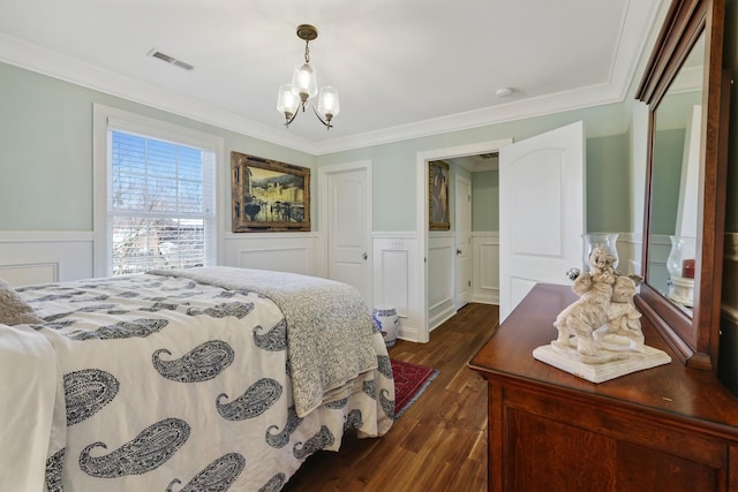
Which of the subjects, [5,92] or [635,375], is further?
[5,92]

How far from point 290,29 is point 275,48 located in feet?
0.77

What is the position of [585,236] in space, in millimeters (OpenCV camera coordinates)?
(834, -36, 1243)

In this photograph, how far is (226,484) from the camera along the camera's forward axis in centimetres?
116

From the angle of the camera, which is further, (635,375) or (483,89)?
(483,89)

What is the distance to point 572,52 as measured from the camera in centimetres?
209

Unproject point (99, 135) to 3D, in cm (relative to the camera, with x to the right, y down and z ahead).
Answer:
(-195, -80, 234)

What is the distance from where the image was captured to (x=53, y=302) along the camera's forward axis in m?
1.36

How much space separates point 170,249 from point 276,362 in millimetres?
2051

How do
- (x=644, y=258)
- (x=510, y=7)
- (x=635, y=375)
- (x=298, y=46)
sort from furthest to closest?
(x=298, y=46)
(x=510, y=7)
(x=644, y=258)
(x=635, y=375)

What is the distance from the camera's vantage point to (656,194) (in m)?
1.30

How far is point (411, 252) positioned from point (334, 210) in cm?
120

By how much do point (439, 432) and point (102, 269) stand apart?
8.55ft

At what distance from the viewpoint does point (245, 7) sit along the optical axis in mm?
1665

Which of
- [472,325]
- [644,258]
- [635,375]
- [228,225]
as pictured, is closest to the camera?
[635,375]

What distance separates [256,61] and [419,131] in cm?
180

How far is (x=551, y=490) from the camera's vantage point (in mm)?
743

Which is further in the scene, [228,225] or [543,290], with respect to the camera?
[228,225]

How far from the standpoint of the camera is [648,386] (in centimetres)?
68

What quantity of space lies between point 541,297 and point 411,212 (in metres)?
2.12

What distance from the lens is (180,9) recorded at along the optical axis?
5.55ft

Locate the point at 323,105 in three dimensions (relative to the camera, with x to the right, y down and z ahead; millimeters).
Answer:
(-275, -850, 1947)

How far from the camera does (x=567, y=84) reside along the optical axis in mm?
2523
